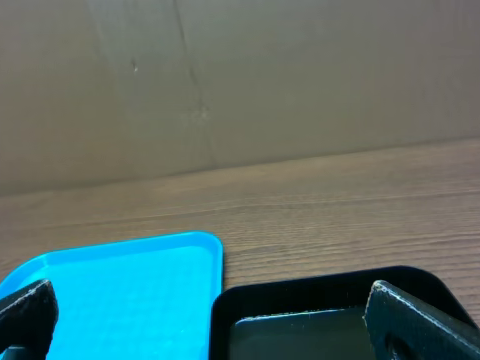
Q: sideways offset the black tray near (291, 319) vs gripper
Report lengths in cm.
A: right: 7.4 cm
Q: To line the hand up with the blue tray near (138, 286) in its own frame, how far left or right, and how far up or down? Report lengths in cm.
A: left: 8.7 cm / down: 20.8 cm
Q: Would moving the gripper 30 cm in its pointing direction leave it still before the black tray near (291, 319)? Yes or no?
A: no
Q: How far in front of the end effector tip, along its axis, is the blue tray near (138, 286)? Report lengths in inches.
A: 9.0 in
